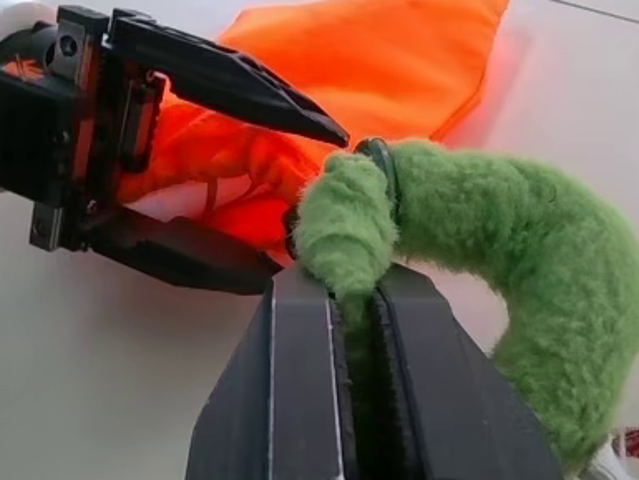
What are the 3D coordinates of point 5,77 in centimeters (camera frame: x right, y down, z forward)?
(-8.7, -4.5, 17.5)

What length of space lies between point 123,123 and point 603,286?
0.521ft

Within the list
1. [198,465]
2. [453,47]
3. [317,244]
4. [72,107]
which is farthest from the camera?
[453,47]

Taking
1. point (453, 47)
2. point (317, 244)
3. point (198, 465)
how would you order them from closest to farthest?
point (198, 465)
point (317, 244)
point (453, 47)

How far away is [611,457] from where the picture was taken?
103 mm

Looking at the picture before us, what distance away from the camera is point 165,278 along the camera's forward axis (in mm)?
211

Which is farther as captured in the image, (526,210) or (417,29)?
(417,29)

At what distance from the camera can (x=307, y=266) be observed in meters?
0.087

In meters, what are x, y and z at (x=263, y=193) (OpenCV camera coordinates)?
(-0.021, -0.017, 0.238)

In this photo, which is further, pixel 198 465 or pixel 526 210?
pixel 526 210

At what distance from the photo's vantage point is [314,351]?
2.68 inches

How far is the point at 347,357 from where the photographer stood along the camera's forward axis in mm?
81

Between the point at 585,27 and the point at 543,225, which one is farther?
the point at 585,27

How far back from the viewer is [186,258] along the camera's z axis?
209 millimetres

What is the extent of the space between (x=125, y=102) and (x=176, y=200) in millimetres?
45

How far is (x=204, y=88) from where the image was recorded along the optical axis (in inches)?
7.51

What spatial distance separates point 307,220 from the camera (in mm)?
95

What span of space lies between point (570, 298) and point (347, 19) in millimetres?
248

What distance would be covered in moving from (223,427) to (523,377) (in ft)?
0.155

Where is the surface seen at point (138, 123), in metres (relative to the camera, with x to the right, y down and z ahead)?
(-0.059, -0.038, 0.209)

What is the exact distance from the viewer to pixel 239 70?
0.619ft

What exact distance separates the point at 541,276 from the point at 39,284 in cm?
20.4
